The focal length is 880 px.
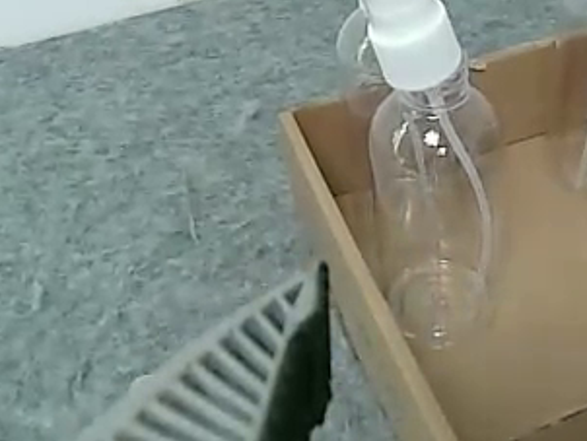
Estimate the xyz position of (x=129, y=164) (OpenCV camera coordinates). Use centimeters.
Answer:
(-8.3, -3.0, 46.7)

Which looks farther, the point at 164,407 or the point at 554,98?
the point at 554,98

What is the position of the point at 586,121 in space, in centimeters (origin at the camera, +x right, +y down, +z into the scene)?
(13.0, -4.4, 37.7)

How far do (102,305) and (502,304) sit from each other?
0.175 m

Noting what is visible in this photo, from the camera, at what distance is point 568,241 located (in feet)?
1.252

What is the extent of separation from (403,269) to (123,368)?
0.403 ft

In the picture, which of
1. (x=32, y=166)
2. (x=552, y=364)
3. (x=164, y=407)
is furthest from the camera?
(x=32, y=166)

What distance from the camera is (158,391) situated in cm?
10.3

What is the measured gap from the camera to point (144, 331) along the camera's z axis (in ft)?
1.292

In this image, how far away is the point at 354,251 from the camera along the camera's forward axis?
307 mm

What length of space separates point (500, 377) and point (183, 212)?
0.176 metres

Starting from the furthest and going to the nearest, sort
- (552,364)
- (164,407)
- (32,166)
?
(32,166) → (552,364) → (164,407)

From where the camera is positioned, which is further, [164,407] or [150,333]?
[150,333]

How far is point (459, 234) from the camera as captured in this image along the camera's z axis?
13.22 inches

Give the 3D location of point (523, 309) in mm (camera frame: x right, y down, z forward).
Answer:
(96, 38, 363)

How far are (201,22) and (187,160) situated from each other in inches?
4.61

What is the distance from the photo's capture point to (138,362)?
0.382 meters

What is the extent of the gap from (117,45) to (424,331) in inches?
11.11

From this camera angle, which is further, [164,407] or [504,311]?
[504,311]

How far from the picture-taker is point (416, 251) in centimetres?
34.1

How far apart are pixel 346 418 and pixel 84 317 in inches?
5.34

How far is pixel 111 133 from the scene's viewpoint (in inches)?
19.11

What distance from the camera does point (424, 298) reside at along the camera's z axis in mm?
351
